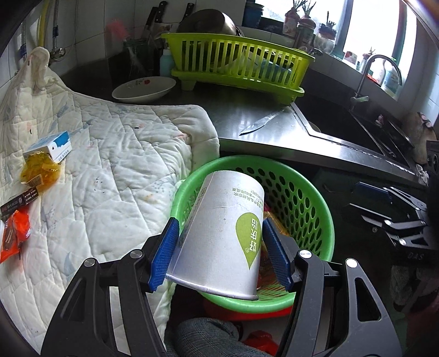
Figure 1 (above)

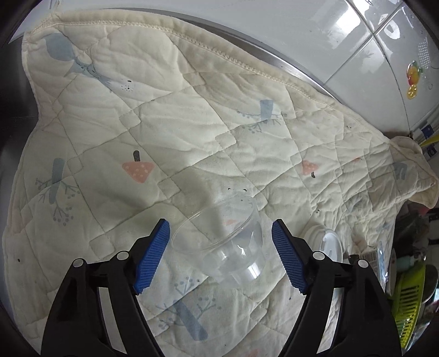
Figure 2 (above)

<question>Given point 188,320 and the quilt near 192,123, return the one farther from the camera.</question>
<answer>the quilt near 192,123</answer>
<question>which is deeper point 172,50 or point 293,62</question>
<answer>point 293,62</answer>
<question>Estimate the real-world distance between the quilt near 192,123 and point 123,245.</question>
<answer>roughly 12.1cm</answer>
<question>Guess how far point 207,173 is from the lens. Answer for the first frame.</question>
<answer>roughly 29.7cm</answer>
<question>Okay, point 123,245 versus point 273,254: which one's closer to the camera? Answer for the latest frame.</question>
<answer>point 123,245</answer>
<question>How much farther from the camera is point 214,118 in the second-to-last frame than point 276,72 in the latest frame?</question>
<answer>24.4cm</answer>
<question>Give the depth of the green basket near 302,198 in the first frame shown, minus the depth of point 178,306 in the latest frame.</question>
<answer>20.8cm</answer>
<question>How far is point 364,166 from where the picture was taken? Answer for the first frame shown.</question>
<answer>roughly 33.5cm</answer>
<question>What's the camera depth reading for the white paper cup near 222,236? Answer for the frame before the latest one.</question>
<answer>roughly 9.0cm</answer>
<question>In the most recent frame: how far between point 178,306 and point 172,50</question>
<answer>roughly 19.1cm</answer>
